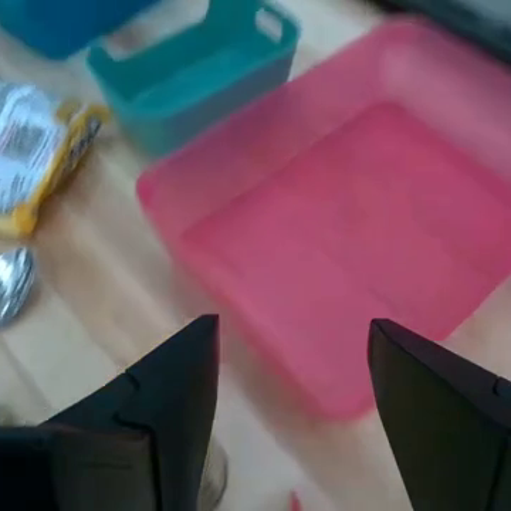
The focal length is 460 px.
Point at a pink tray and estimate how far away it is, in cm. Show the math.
Pixel: (364, 199)
Endpoints: (230, 316), (500, 65)
Span in the image = √((500 − 230)² + (316 − 65)²) = 369 px
Physical span ≈ 25.4 cm
Distance from the camera = focal length × physical span ÷ span in the image = 460 × 25.4 ÷ 369 = 31.7 cm
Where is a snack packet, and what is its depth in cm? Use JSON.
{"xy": [20, 135], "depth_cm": 33.0}
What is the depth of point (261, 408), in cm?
27.2
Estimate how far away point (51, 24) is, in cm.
40.2
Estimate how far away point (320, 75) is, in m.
0.33
